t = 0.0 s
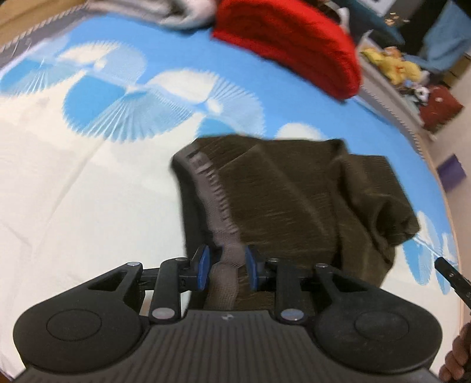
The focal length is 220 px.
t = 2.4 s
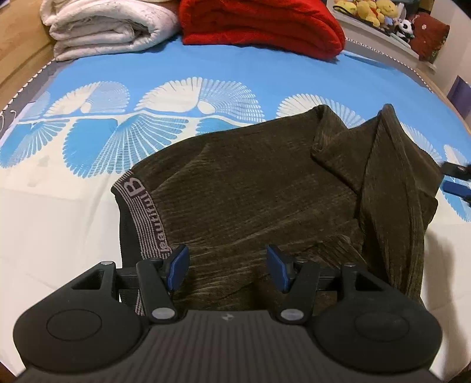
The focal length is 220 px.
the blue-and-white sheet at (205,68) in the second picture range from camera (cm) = 53.4
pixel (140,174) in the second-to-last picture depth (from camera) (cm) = 29.4
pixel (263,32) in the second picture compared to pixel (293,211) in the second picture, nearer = pixel (293,211) in the second picture
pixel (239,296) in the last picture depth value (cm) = 24.3
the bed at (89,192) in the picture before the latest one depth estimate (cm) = 25.5
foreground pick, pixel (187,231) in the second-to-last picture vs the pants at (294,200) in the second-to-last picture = pixel (187,231) in the second-to-last picture
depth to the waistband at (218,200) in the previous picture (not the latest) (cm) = 31.6
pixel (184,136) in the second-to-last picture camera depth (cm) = 34.8
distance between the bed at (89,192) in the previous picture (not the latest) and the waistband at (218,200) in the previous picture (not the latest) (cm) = 18.4
